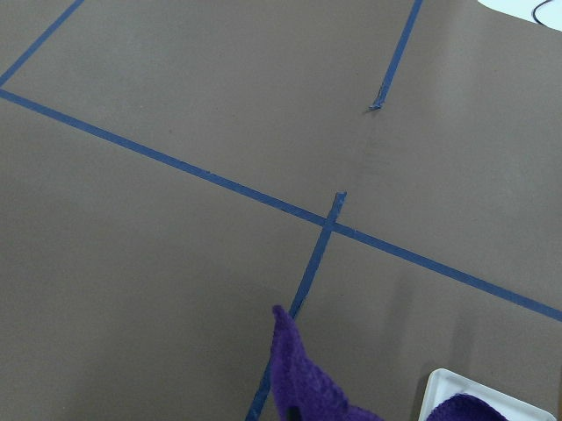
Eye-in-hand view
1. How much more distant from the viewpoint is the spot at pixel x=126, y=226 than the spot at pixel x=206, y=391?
2.3 inches
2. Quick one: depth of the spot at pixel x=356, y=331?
14.3 inches
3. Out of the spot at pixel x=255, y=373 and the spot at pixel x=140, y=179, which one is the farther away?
the spot at pixel x=140, y=179
